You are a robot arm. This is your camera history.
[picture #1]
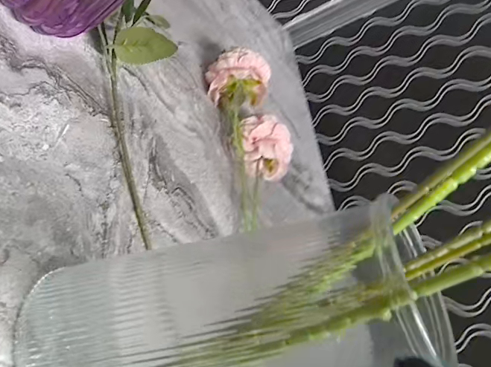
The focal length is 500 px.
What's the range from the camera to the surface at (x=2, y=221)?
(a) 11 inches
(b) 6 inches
(a) 11 inches
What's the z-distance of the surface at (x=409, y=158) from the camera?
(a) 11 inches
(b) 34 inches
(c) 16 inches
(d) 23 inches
(b) 34 inches
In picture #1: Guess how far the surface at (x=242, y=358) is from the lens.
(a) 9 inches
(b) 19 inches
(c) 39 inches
(a) 9 inches
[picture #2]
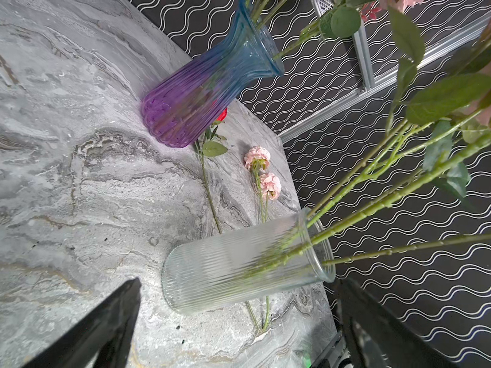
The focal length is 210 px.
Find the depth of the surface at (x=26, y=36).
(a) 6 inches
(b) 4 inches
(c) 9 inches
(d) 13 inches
(c) 9 inches
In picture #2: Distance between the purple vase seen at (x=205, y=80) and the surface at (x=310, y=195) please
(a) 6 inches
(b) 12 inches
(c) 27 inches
(c) 27 inches
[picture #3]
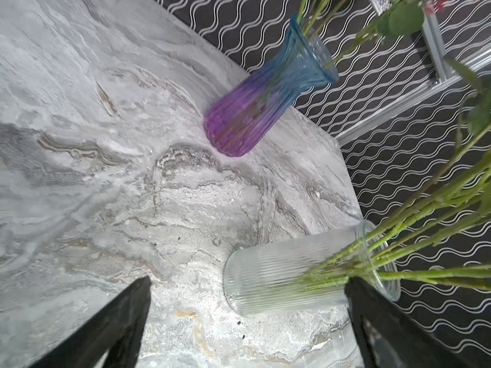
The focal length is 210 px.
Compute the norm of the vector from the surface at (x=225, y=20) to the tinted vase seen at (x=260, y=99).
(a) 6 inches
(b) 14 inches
(b) 14 inches
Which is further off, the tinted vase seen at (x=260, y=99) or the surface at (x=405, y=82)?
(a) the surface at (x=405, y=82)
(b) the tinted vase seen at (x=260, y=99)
(a) the surface at (x=405, y=82)
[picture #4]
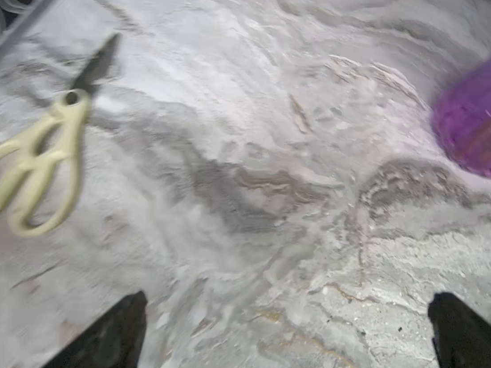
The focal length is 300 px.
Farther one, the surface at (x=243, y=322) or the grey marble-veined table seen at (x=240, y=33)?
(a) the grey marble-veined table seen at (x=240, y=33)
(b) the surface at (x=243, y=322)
(a) the grey marble-veined table seen at (x=240, y=33)
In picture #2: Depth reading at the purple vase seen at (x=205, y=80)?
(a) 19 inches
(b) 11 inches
(b) 11 inches
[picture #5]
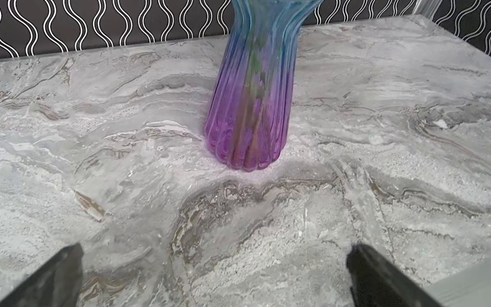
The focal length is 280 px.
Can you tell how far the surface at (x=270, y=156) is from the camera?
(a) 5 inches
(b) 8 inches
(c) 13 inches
(c) 13 inches
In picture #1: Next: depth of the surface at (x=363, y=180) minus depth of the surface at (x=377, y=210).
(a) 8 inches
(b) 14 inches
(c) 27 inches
(c) 27 inches
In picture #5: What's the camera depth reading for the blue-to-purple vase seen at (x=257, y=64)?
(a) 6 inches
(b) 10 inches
(b) 10 inches
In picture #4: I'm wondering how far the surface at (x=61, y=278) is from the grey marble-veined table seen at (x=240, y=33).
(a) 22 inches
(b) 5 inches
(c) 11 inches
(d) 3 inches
(c) 11 inches
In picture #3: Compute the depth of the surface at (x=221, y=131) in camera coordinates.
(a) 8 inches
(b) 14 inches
(b) 14 inches
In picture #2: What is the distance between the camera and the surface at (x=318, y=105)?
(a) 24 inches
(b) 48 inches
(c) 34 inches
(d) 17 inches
(c) 34 inches
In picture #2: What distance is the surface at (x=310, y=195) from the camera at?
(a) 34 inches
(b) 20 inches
(a) 34 inches
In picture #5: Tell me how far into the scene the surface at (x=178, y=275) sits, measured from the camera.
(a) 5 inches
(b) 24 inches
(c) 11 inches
(c) 11 inches
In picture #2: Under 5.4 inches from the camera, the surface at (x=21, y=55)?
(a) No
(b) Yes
(a) No
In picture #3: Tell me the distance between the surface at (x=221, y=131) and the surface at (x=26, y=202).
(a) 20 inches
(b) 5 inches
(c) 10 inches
(c) 10 inches
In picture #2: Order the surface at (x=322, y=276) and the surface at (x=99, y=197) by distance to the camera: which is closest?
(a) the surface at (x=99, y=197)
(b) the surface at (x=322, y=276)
(b) the surface at (x=322, y=276)
